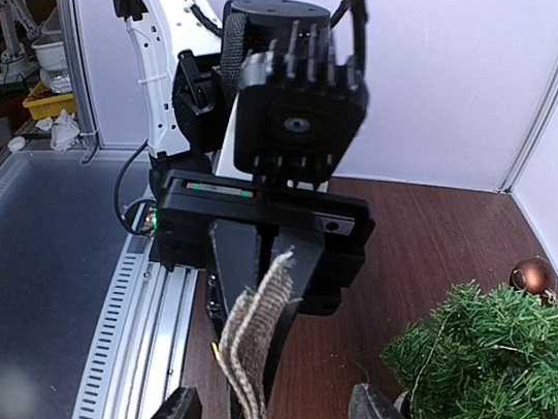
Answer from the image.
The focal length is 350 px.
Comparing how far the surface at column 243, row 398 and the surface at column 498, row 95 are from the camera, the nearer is the surface at column 243, row 398.
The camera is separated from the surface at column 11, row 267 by eighteen inches.
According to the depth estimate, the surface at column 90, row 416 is thirteen inches from the camera.
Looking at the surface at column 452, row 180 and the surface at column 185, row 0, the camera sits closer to the surface at column 185, row 0.
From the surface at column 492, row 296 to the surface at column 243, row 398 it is ten inches.
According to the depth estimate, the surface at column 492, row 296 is ten inches from the camera.
